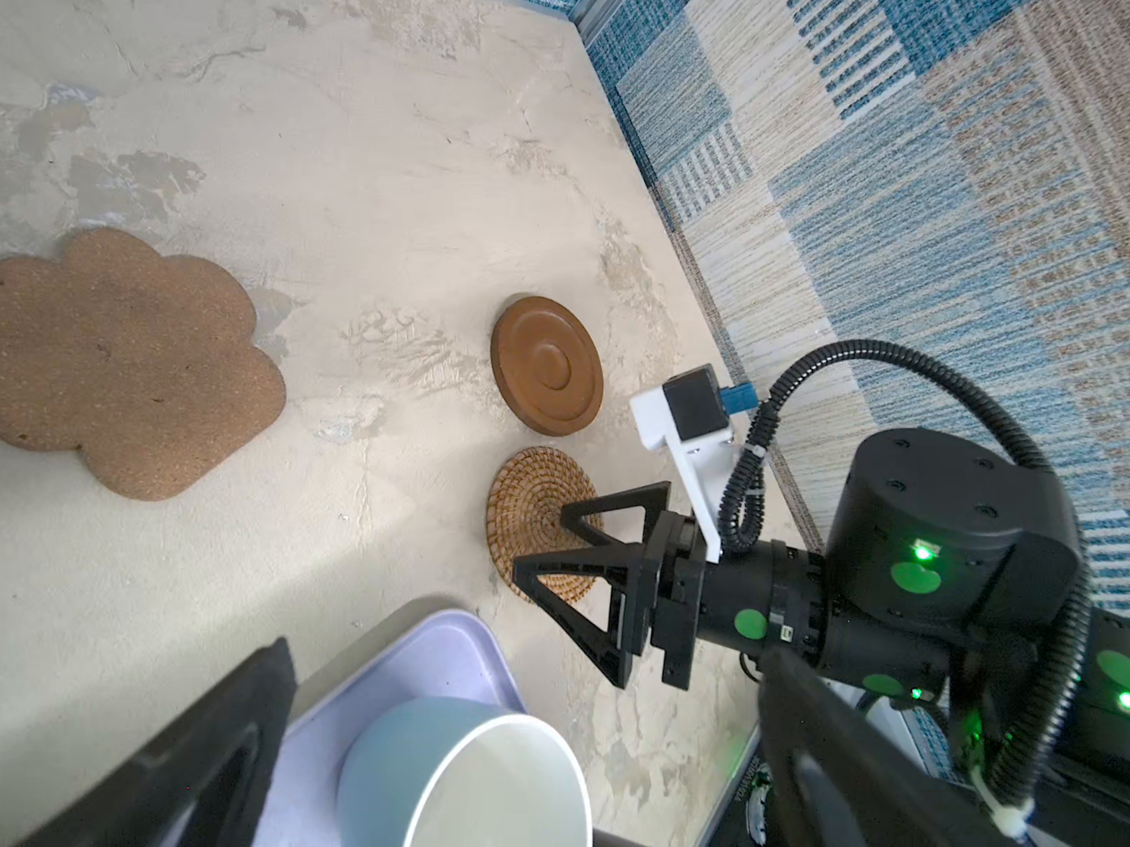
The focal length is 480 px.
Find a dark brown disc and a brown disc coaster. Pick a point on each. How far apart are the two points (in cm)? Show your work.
Dark brown disc: at (548, 370), depth ≈ 39.1 cm
Brown disc coaster: at (538, 481), depth ≈ 35.6 cm
Difference across the image ≈ 7.9 cm
Depth difference = 39.1 − 35.6 = 3.5 cm
Distance = √(difference across the image² + depth difference²) = √(7.9² + 3.5²) = 8.6 cm
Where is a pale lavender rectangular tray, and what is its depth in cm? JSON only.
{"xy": [447, 660], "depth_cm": 28.0}
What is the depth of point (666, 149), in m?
0.62
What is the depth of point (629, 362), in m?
0.47
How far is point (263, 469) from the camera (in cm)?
25.6
